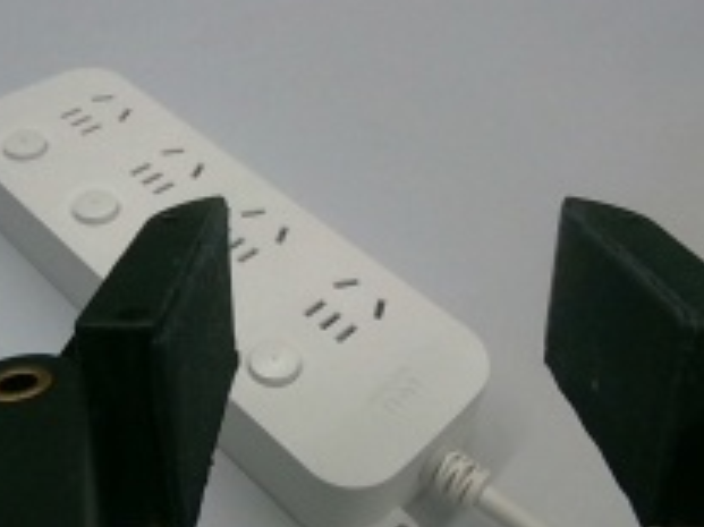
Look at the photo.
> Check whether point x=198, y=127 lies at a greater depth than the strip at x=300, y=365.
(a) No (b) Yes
b
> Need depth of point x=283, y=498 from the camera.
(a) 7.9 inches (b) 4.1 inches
a
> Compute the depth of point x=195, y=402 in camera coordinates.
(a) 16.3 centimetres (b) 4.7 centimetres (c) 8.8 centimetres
c
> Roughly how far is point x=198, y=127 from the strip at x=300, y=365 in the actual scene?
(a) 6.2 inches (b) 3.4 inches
a
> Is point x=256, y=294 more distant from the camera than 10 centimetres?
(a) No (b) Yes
b
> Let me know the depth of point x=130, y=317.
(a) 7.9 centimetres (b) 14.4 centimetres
a
